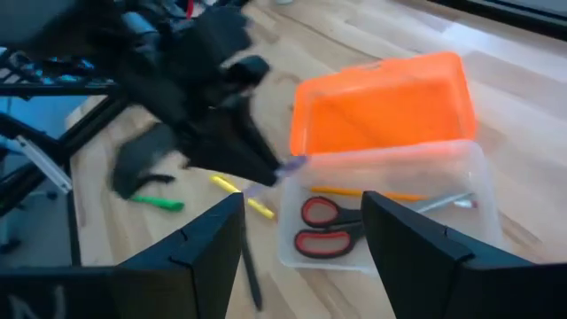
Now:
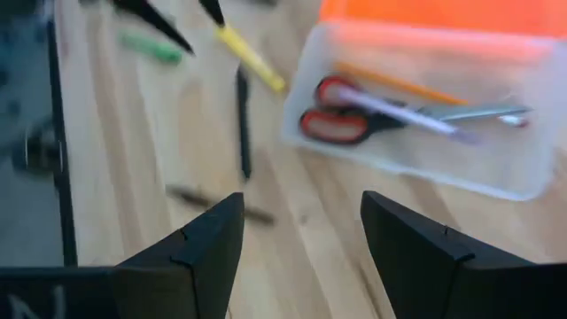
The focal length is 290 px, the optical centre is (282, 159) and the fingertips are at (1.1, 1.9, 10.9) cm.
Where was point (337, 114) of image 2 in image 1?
[323, 231]
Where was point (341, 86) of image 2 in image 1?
[321, 205]
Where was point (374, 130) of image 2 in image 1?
[357, 238]
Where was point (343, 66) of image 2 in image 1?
[317, 189]
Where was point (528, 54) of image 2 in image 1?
[453, 151]
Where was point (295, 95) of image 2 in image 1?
[284, 220]
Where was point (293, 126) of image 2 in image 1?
[289, 248]
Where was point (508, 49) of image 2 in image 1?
[437, 151]
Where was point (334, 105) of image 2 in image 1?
[319, 222]
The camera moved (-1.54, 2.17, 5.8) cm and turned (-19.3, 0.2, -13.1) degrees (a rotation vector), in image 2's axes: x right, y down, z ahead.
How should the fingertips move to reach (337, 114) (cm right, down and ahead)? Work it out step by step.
Same point in image 1: (323, 231)
Lens distortion: small
Corrected for the turn = (323, 231) rotated by (19.3, -0.2, 13.1) degrees = (315, 140)
Parallax in y = 140 - 114 = 26 px
Pixels from centre = 140 - 159 = -19 px
Depth = (focal length * move down - pixels from centre * move ahead) / parallax = (290 * 2.17 - (-19) * 5.8) / 26 = (629.3 - (-110.2)) / 26 = 739.5 / 26 = 28.4 cm
Right of the camera = (x - centre x) * depth / focal length = (337 - 282) * 28.4 / 290 = 5.4 cm
Down from the camera = (y - centre y) * depth / focal length = (114 - 159) * 28.4 / 290 = -4.4 cm
From the fingertips = (right, down, depth) - fingertips = (5.4, -4.4, 28.4) - (1.1, 1.9, 10.9) = (4.3, -6.3, 17.5) cm
If I closed now, would that point be between the fingertips? no
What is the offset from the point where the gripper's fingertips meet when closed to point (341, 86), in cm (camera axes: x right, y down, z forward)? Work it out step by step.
Same point in image 1: (321, 205)
Lens distortion: small
Corrected for the turn = (321, 205) rotated by (19.3, -0.2, 13.1) degrees = (320, 115)
Parallax in y = 115 - 86 = 29 px
Pixels from centre = 115 - 159 = -44 px
Depth = (focal length * move down - pixels from centre * move ahead) / parallax = (290 * 2.17 - (-44) * 5.8) / 29 = (629.3 - (-255.2)) / 29 = 884.5 / 29 = 30.5 cm
Right of the camera = (x - centre x) * depth / focal length = (341 - 282) * 30.5 / 290 = 6.2 cm
Down from the camera = (y - centre y) * depth / focal length = (86 - 159) * 30.5 / 290 = -7.7 cm
From the fingertips = (right, down, depth) - fingertips = (6.2, -7.7, 30.5) - (1.1, 1.9, 10.9) = (5.1, -9.6, 19.6) cm
If I closed now, would that point be between the fingertips? no
